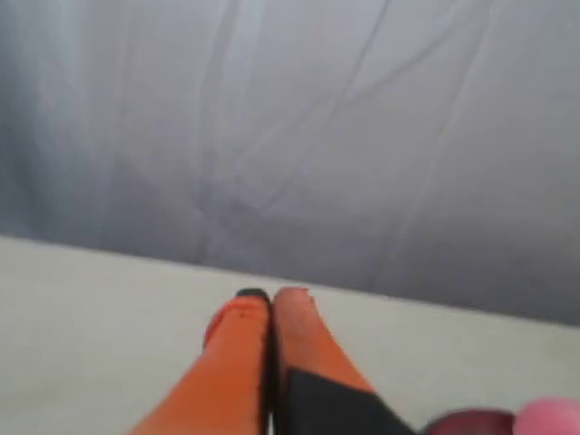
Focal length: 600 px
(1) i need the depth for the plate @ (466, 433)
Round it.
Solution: 23 in
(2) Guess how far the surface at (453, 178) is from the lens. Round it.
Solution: 32 in
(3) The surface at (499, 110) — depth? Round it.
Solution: 30 in
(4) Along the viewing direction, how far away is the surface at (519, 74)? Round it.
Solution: 29 in
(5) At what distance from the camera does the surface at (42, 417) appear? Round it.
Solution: 19 in
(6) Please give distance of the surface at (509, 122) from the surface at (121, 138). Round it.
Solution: 19 in
